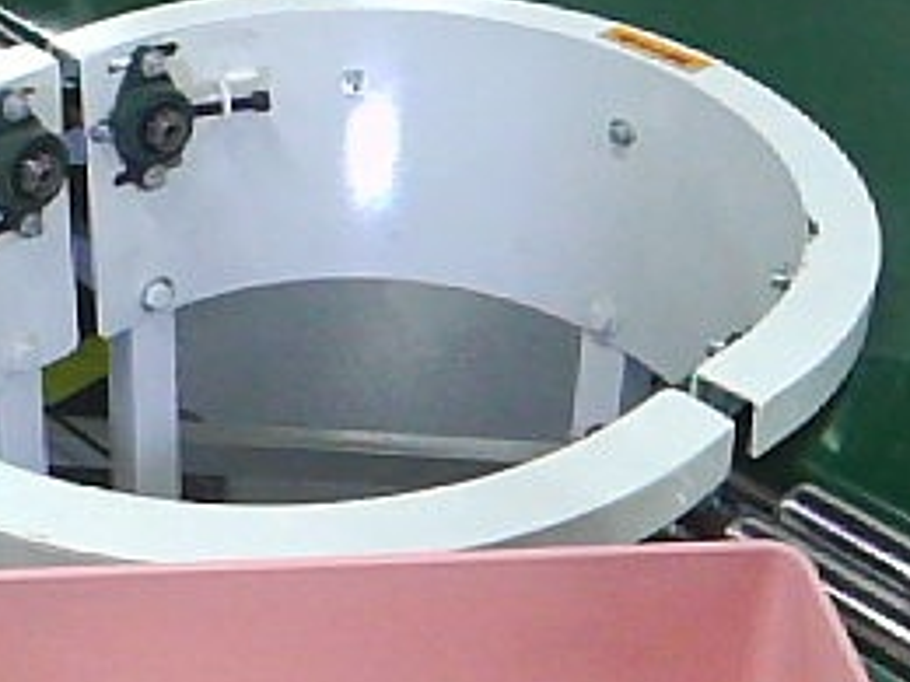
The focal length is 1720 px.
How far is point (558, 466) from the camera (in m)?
0.76
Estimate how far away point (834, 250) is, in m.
0.94
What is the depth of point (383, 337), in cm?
231.7
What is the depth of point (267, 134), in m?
1.27
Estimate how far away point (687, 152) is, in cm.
113.5
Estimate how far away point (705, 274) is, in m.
1.14
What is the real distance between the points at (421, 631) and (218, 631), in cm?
7.4
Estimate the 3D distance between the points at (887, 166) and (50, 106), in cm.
54.7
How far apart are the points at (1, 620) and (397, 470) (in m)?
1.22
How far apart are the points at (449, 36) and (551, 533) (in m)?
0.55
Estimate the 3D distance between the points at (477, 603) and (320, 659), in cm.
6.2
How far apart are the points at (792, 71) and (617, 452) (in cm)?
54.6
